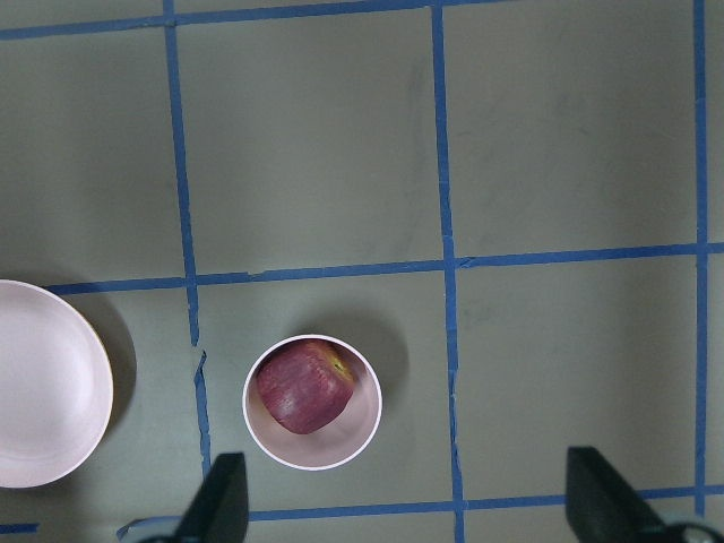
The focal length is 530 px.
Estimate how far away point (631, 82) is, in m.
0.47
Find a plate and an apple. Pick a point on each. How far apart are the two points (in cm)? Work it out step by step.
Plate: pixel (57, 379), depth ≈ 49.7 cm
Apple: pixel (306, 381), depth ≈ 46.4 cm
Offset in the image plane ≈ 24.0 cm
Depth offset = 49.7 - 46.4 = 3.3 cm
Total distance = √(offset in the image plane² + depth offset²) = √(24.0² + 3.3²) = 24.2 cm
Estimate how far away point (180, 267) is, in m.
0.49
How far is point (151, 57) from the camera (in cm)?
47.2
